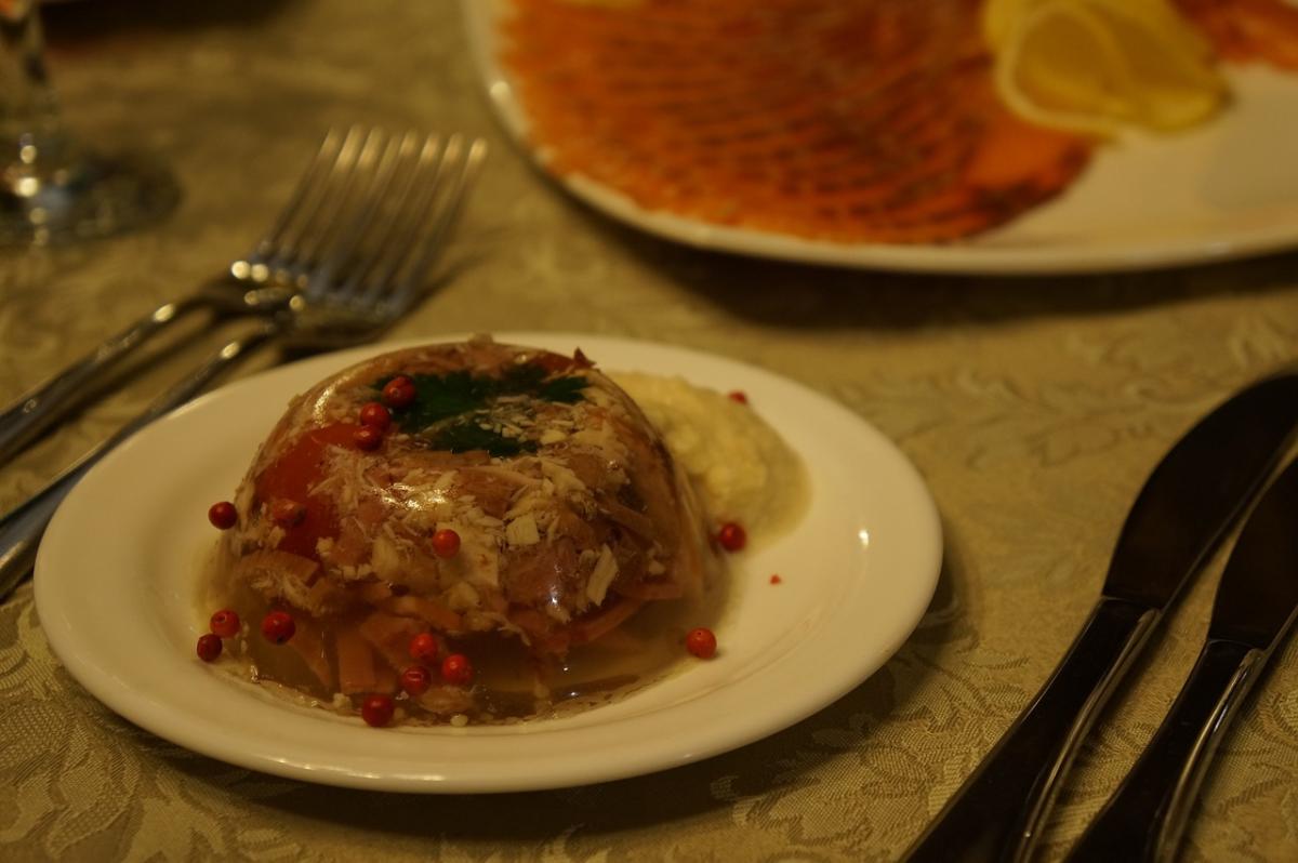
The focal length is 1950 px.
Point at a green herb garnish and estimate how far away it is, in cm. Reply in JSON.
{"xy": [478, 405], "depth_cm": 36.8}
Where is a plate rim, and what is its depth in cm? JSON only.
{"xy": [593, 727], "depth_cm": 32.7}
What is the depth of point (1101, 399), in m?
0.475
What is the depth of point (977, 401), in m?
0.473
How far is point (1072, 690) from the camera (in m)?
0.347
